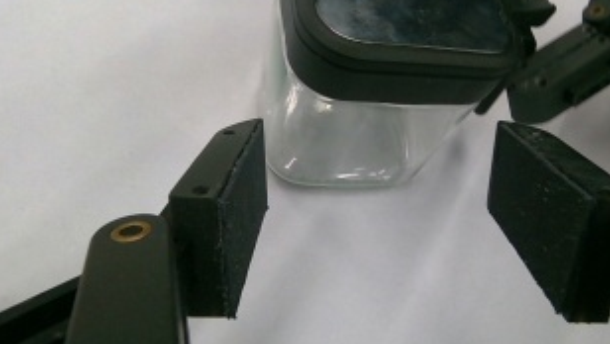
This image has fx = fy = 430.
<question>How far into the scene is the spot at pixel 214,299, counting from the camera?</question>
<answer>7.8 centimetres</answer>
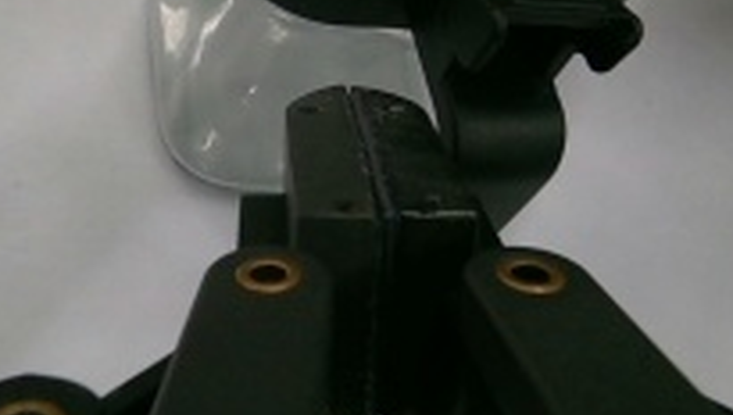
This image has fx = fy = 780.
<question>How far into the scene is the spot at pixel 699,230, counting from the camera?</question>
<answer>22.0 centimetres</answer>
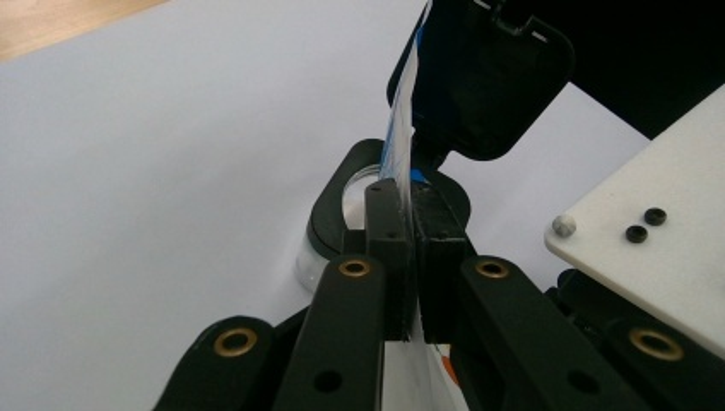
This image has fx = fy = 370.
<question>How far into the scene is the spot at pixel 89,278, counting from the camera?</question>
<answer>21.0 centimetres</answer>
